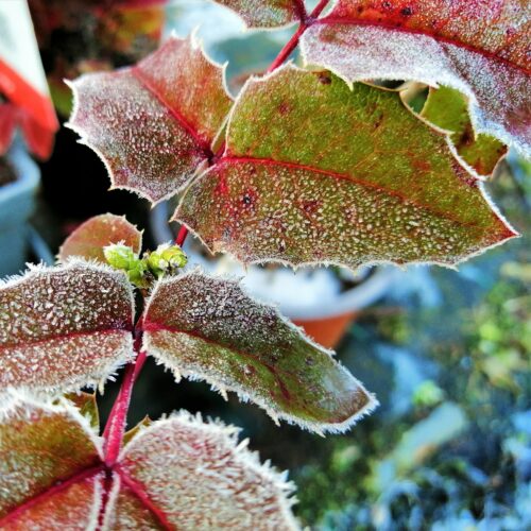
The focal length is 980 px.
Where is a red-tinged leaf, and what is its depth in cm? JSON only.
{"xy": [337, 181], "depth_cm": 18.3}
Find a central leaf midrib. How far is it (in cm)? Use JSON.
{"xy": [353, 181], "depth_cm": 18.2}
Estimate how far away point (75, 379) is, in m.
0.170
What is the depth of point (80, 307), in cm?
18.0
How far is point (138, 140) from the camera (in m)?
0.198
